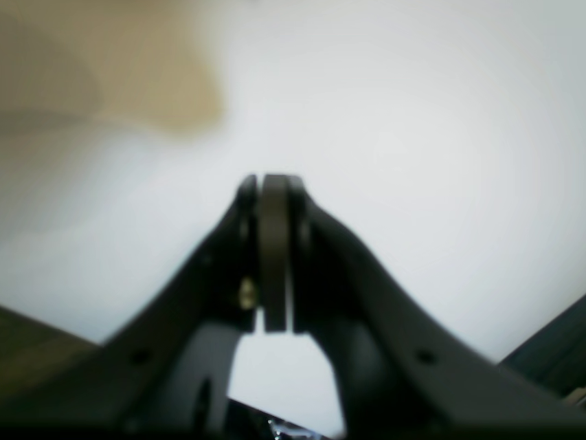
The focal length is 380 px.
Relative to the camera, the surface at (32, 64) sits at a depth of 4.2 in.
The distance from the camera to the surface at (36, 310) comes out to 6.0 in.
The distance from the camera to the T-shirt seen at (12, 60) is 4.1 in.
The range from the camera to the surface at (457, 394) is 2.0 in.
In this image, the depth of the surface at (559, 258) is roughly 14.8 in.
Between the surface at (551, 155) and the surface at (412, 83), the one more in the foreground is the surface at (412, 83).
